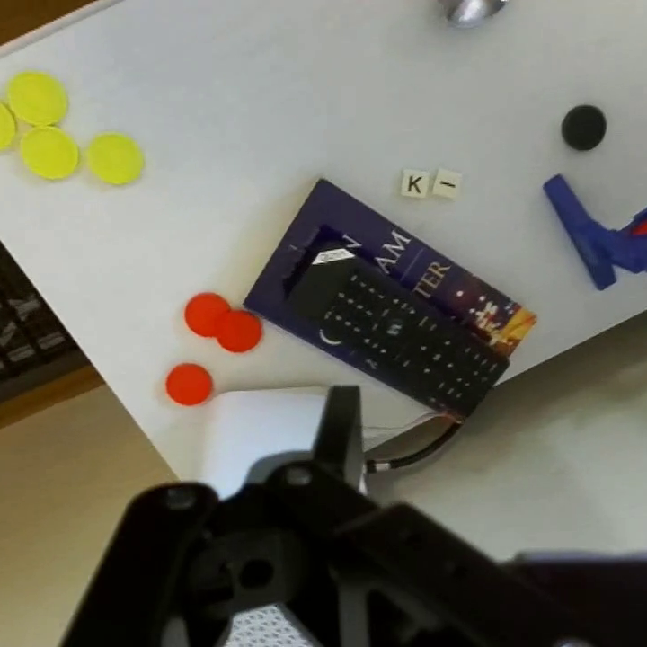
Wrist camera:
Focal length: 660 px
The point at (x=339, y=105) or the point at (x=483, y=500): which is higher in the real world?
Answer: point at (x=483, y=500)
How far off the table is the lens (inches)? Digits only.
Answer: 18.4
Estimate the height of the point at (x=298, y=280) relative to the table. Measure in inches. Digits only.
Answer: 1.8
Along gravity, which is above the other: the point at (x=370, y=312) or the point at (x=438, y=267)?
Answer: point at (x=370, y=312)
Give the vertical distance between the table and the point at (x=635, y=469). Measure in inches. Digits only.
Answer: 3.9
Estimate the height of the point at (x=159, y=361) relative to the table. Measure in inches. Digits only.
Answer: 0.0
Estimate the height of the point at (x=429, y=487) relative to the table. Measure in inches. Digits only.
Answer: 0.7
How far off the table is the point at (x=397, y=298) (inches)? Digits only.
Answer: 2.1
